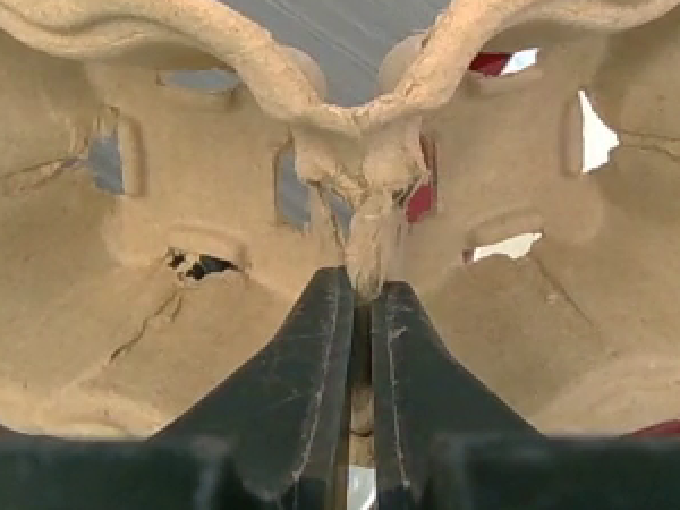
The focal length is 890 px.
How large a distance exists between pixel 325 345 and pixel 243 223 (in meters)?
0.094

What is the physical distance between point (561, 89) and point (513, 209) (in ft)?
0.092

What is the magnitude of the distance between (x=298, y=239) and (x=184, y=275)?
0.114 ft

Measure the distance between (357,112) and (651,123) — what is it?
0.082 metres

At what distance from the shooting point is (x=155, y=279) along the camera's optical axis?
0.211m

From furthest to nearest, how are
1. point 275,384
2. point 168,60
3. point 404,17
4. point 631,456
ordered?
point 404,17, point 168,60, point 275,384, point 631,456

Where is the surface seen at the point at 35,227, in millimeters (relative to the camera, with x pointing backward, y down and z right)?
(-200, -6, -68)

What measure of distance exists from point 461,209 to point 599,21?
5.5 cm

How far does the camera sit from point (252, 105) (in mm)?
182

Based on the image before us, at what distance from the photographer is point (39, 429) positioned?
19.2 centimetres

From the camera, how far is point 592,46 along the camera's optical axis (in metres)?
0.179

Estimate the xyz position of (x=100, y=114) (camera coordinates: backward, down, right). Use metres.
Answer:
(-0.197, -0.031, -0.053)

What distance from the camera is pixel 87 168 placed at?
0.673 feet

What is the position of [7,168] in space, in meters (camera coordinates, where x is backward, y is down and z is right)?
(-0.190, -0.018, -0.070)

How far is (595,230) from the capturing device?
0.200 metres

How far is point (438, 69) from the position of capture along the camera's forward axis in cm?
13.1

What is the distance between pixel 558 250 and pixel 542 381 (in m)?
0.032

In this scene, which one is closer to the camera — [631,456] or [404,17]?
[631,456]

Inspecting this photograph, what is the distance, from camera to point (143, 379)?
0.198 metres

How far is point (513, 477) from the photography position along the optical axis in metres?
0.038

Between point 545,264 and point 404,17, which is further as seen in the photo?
point 404,17

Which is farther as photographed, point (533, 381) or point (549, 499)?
point (533, 381)

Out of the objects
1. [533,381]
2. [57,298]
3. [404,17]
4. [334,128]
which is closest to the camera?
[334,128]
